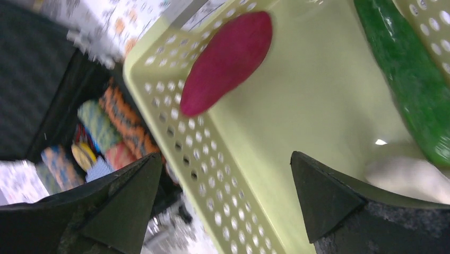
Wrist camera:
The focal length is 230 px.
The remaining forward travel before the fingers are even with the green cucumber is 49 millimetres.
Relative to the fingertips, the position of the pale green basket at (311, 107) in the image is higher.
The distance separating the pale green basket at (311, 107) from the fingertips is 110 millimetres.
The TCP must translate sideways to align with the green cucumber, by 130 millimetres right.
